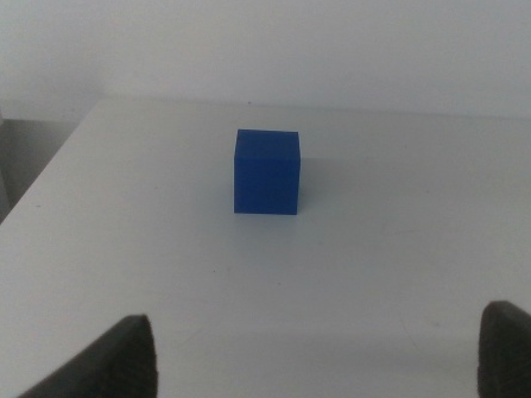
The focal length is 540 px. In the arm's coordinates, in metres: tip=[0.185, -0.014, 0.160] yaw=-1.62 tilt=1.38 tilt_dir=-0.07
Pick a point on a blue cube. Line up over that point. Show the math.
Blue cube: at (267, 172)
Where the gripper would land: below the picture
Gap right in the picture: about -0.022 m
Gap up in the picture: about 0.282 m
Picture right, in the arm's axes = (cos(yaw), sin(yaw)) = (cos(-1.62), sin(-1.62)) = (-0.049, -0.999)
Picture up, in the arm's axes = (-sin(yaw), cos(yaw)) = (0.999, -0.049)
Move = gap right * picture right + gap up * picture up = -0.022 * (-0.049, -0.999) + 0.282 * (0.999, -0.049) = (0.283, 0.008) m
New position = tip + move = (0.185, -0.014) + (0.283, 0.008) = (0.468, -0.006) m
Distance to move = sqrt(0.283^2 + 0.008^2) = 0.283 m
Lined up before moving (within 0.02 m)? 0.283 >= 0.02, so no
